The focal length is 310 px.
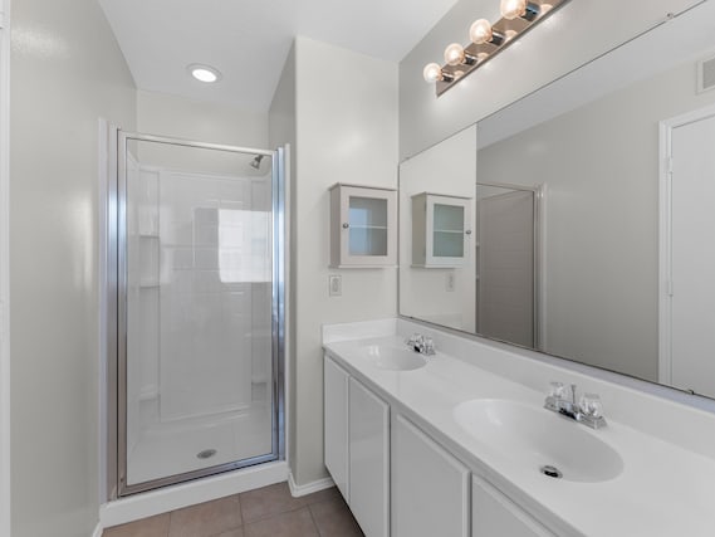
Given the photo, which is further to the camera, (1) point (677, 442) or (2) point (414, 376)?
(2) point (414, 376)

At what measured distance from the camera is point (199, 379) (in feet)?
7.00

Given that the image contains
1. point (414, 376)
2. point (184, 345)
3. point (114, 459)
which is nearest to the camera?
point (414, 376)

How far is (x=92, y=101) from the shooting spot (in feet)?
4.53

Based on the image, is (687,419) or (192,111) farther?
(192,111)

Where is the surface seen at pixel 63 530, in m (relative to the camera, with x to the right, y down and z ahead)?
(-1.09, 0.97, 1.12)

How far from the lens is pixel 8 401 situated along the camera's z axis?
814 millimetres

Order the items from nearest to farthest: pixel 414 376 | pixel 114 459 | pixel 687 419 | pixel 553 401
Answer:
pixel 687 419
pixel 553 401
pixel 414 376
pixel 114 459

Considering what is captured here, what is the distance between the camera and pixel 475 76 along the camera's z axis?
4.67 feet

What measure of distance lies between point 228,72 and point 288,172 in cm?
90

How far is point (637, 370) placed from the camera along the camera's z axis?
0.90 metres

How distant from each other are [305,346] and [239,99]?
198 centimetres

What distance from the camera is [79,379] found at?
127 centimetres

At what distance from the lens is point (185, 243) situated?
80.2 inches

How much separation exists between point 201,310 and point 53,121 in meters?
1.35

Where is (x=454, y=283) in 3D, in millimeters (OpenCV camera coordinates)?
(493, 77, 1596)

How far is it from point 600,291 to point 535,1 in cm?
104

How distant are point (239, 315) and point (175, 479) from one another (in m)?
0.95

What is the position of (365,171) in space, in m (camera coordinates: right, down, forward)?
(0.04, -0.57, 1.83)

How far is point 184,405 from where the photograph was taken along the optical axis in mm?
2093

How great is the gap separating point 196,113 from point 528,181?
243 cm

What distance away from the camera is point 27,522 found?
2.99 ft

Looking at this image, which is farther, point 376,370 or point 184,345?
point 184,345
